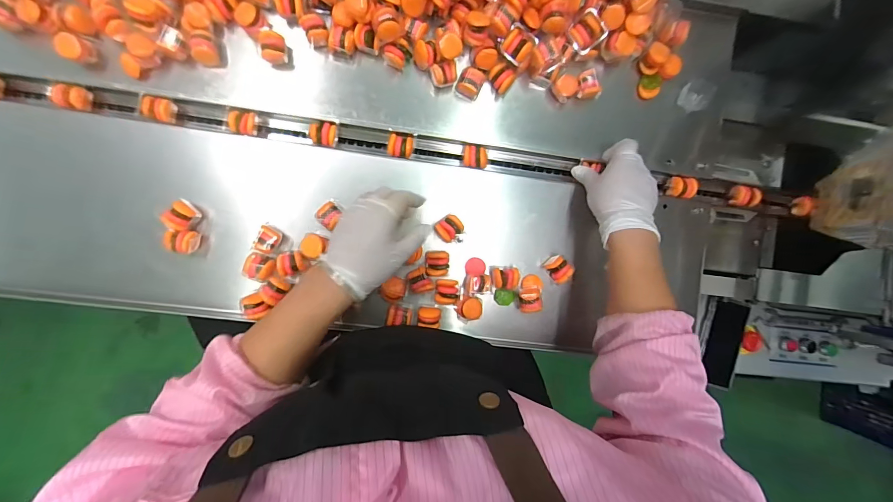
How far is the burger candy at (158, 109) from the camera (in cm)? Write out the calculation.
Opposite edges: (138, 106), (178, 112)
Real span ~ 5.1 cm
Span in the image = sqrt((178 - 138)**2 + (112 - 106)**2) = 40 px
Focal length ~ 380 px
Depth = focal length * real span / span in the image = 380 * 5.1 / 40 = 48.4 cm
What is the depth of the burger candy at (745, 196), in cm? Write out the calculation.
Opposite edges: (728, 195), (762, 195)
Real span ~ 5.1 cm
Span in the image = 762 - 728 = 34 px
Depth = focal length * real span / span in the image = 380 * 5.1 / 34 = 57.0 cm
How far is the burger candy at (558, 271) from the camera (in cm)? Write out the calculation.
Opposite edges: (549, 257), (569, 280)
Real span ~ 4.2 cm
Span in the image = sqrt((569 - 549)**2 + (280 - 257)**2) = 30 px
Depth = focal length * real span / span in the image = 380 * 4.2 / 30 = 53.2 cm
